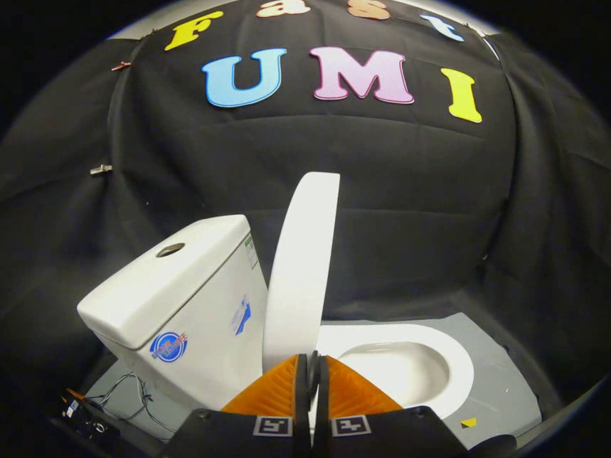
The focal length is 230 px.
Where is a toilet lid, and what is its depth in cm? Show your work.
Location: (301, 269)
Edges: (273, 267), (328, 277)
Size in the image = sqrt((328 - 273)^2 + (277 - 267)^2) = 56 px
True size ≈ 3.4 cm
Depth = focal length * true size / size in the image = 230 * 3.4 / 56 = 14.0 cm
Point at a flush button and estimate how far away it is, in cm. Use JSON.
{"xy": [170, 249], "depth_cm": 29.4}
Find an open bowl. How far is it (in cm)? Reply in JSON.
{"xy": [403, 368], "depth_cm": 47.2}
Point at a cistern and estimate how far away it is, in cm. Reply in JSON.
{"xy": [179, 305], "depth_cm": 21.5}
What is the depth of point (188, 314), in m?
0.229
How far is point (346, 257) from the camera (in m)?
0.904
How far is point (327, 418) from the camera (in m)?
0.071
